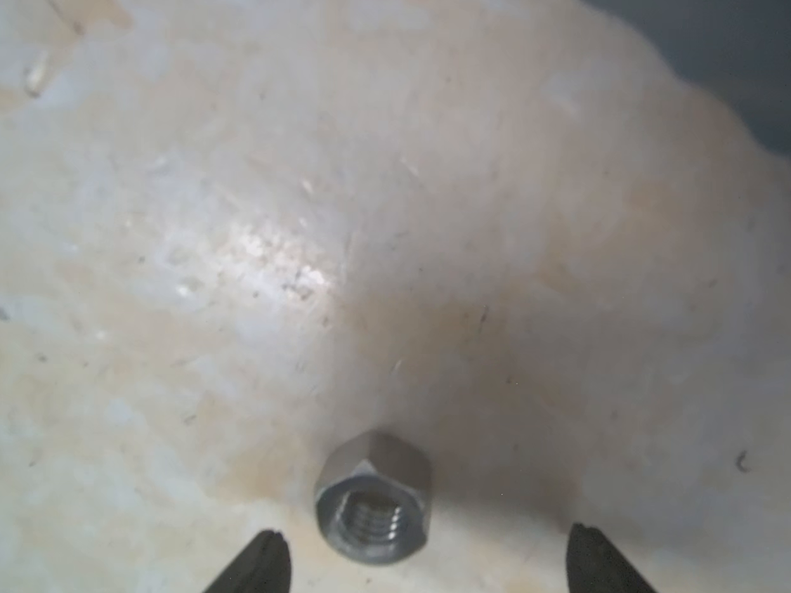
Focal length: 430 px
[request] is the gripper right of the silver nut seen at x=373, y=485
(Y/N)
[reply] Y
